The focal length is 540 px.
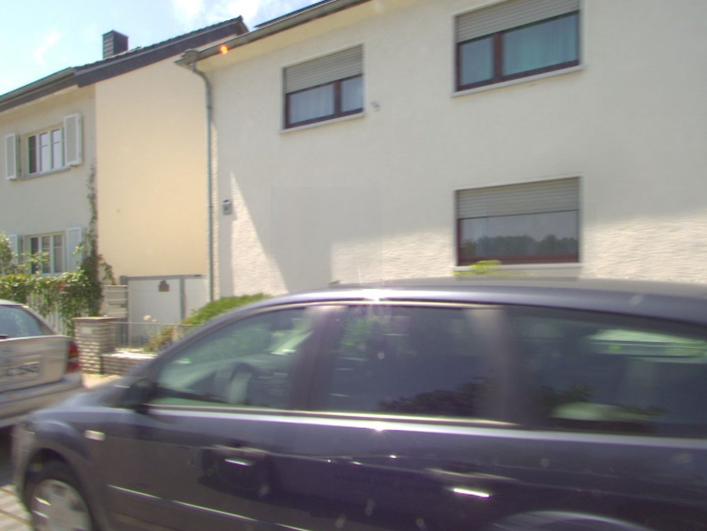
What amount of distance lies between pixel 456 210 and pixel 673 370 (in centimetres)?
672

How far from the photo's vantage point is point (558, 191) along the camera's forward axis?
27.4ft

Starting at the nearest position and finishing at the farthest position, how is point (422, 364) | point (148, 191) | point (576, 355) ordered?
point (576, 355)
point (422, 364)
point (148, 191)

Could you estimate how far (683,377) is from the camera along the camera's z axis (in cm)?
264

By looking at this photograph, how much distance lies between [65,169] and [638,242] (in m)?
14.5

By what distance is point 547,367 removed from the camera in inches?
110

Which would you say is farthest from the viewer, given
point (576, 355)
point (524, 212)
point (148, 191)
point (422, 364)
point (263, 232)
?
point (148, 191)

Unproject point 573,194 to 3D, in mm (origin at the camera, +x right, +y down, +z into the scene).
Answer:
(3302, -1019, 8241)

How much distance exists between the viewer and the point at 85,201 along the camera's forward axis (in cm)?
1452

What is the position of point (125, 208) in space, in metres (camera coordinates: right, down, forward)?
(-6.31, -1.51, 14.89)

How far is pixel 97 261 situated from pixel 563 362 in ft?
45.2

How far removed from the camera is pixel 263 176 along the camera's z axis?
11.5 m

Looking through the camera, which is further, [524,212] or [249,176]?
[249,176]

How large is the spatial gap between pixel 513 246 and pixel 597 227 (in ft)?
4.55

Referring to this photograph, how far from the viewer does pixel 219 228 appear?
39.8 ft

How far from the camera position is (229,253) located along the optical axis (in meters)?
12.0

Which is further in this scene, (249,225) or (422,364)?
(249,225)

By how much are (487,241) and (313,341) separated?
7.47 metres

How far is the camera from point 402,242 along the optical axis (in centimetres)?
964

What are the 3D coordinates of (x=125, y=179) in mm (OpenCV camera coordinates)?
(-6325, -2265, 14933)

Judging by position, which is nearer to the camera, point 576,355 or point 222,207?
point 576,355

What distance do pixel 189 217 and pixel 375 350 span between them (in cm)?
1554

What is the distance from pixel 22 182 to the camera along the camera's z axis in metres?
16.2
